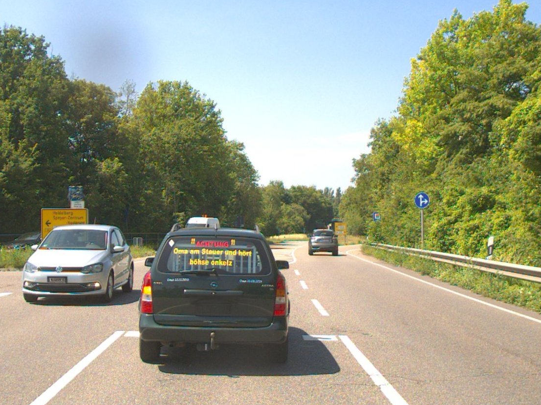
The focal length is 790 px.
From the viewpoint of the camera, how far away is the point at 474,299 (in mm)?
16782

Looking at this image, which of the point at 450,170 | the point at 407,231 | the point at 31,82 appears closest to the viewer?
the point at 450,170

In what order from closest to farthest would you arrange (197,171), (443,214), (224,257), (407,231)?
(224,257) → (443,214) → (407,231) → (197,171)

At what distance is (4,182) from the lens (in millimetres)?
46964

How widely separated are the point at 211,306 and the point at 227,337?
35cm

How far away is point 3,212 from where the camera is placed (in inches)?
1959

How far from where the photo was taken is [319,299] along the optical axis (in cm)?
1633

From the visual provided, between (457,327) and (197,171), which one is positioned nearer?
(457,327)

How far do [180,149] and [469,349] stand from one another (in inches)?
2535

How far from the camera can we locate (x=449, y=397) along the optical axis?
710 cm

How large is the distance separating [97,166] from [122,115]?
7514 mm

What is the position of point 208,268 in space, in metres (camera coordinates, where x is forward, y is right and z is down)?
(8.63, -0.68, 0.70)

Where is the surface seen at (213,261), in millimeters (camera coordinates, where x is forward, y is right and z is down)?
(8800, -634, 632)

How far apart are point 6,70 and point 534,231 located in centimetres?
4769

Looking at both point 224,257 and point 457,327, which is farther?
point 457,327

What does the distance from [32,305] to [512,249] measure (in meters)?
17.6

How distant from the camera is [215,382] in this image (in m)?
7.55

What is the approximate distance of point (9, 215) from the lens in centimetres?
4968

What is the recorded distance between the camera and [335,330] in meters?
11.6

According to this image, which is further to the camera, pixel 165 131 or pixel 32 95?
pixel 165 131

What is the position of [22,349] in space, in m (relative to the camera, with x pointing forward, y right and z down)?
(9.28, -2.95, 1.67)

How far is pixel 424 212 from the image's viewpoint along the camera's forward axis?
126ft

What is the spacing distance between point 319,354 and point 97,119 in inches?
2273
